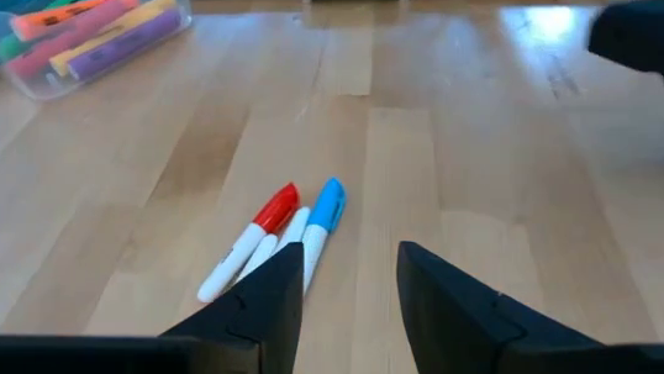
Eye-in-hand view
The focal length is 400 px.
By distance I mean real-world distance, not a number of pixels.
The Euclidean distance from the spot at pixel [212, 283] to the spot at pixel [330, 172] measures 10.6 cm.
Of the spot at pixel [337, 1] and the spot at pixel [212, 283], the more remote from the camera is the spot at pixel [337, 1].
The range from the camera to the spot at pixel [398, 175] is 26.3 cm.
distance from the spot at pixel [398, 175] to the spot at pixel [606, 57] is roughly 13.0 cm
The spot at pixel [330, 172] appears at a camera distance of 26.9 cm.
